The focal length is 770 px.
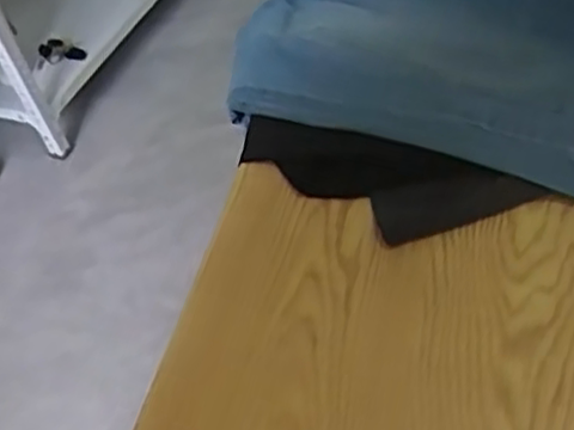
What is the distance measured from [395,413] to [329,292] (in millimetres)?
119

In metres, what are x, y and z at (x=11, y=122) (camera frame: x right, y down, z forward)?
(-0.613, -0.205, 1.892)

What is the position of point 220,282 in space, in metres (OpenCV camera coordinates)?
(-0.052, 0.055, 0.638)

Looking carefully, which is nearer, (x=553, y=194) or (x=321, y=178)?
(x=553, y=194)

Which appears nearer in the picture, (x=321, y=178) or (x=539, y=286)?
(x=539, y=286)

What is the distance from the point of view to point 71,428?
4.609ft

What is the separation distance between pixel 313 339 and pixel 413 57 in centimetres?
30.8

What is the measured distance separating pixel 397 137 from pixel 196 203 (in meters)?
1.198

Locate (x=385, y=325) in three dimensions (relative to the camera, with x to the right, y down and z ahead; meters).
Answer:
(0.076, 0.085, 0.582)

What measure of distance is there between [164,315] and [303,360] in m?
0.961

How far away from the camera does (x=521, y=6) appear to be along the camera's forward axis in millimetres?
756

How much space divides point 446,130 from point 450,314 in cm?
18.7

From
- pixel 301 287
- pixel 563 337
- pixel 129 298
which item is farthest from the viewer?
pixel 129 298

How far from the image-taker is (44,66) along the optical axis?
1987 millimetres

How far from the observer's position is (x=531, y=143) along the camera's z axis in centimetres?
66.2

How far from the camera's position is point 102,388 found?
1.430m

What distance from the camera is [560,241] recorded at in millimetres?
608

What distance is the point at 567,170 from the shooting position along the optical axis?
2.125 feet

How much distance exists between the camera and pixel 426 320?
0.577 metres

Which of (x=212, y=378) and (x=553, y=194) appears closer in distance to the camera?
(x=212, y=378)

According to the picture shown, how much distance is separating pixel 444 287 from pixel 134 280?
3.769 feet

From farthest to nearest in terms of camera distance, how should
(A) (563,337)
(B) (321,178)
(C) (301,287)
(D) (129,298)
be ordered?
(D) (129,298)
(B) (321,178)
(C) (301,287)
(A) (563,337)

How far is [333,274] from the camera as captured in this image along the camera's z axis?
2.039 feet
